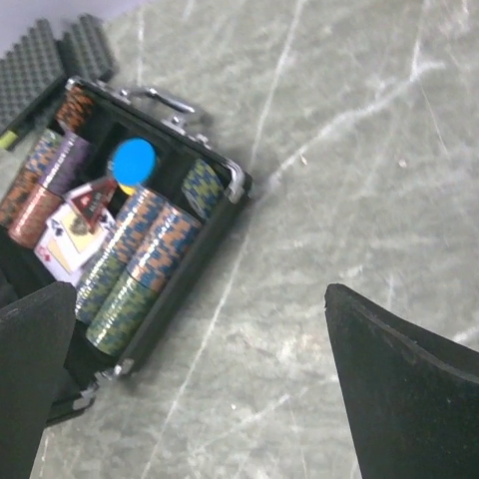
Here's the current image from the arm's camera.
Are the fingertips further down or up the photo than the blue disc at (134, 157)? down
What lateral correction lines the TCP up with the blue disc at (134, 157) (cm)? 7.6 centimetres to the left
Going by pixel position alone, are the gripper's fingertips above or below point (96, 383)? above
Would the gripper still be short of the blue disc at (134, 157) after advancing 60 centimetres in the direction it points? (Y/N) N
